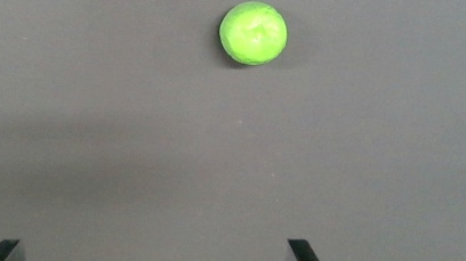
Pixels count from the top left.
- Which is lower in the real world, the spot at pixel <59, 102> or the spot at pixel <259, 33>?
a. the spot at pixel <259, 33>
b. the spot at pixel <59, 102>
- b
